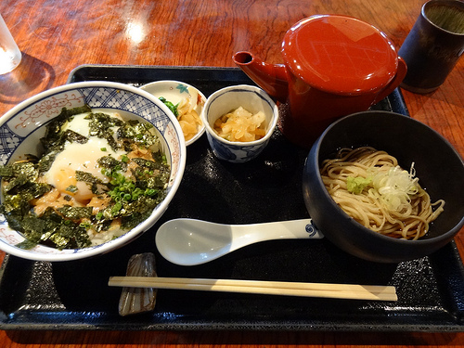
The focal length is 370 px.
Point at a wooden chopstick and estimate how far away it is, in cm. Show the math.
Position in the image: (261, 288)
Edges: (110, 279), (394, 293)
Span in pixels = √((394 - 110)² + (293 - 279)²) = 284 px
Actual span ≈ 22.2 cm
Distance = focal length × actual span / span in pixels = 370 × 22.2 / 284 = 28.9 cm
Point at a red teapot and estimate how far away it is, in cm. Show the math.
Position in the image: (326, 72)
Edges: (268, 93), (394, 48)
Span in pixels = √((394 - 268)² + (93 - 48)²) = 134 px
Actual span ≈ 11.4 cm
Distance = focal length × actual span / span in pixels = 370 × 11.4 / 134 = 31.5 cm
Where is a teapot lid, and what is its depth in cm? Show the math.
Position in the image: (340, 54)
Edges: (283, 42), (397, 66)
Span in pixels = √((397 - 283)² + (66 - 42)²) = 116 px
Actual span ≈ 9.8 cm
Distance = focal length × actual span / span in pixels = 370 × 9.8 / 116 = 31.3 cm
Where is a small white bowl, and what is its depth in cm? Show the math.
Position in the image: (231, 104)
Edges: (227, 161), (248, 85)
Span in pixels = √((248 - 227)² + (161 - 85)²) = 79 px
Actual span ≈ 7.6 cm
Distance = focal length × actual span / span in pixels = 370 × 7.6 / 79 = 35.6 cm
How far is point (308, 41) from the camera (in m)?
0.317
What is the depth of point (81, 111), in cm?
32.3
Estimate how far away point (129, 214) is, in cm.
28.7
